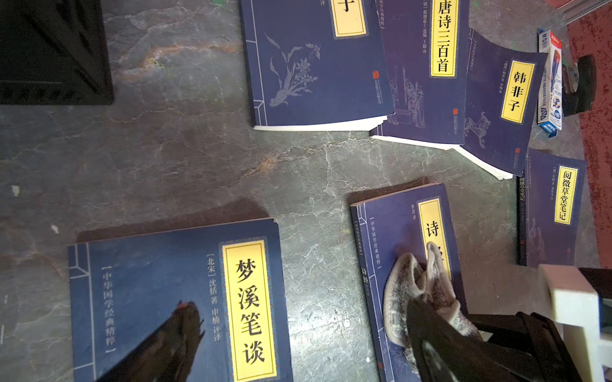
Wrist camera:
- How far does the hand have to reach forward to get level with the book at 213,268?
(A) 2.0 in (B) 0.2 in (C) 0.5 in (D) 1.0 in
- A
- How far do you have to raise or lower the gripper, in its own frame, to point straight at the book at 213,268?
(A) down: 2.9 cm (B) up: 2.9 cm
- A
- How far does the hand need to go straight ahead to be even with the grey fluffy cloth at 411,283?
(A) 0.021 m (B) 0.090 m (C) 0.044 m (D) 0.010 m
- B
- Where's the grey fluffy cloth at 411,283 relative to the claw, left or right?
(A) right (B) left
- A
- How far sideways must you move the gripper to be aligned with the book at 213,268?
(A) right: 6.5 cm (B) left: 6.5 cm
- B
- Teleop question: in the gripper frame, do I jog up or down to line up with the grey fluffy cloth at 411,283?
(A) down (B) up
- A
